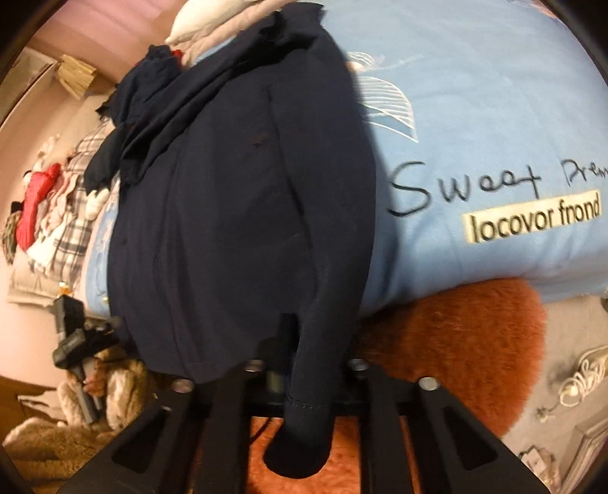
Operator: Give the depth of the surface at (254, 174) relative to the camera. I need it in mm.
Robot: 146 millimeters or so.
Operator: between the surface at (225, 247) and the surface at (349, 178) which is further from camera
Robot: The surface at (225, 247) is further.
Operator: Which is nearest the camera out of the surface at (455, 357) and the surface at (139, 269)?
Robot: It looks like the surface at (455, 357) is nearer.
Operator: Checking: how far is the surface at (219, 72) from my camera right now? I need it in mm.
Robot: Depth: 205 millimeters.
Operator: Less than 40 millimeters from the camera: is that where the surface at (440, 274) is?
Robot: Nope
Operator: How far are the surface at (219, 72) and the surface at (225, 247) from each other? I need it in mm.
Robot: It comes to 236 millimeters.
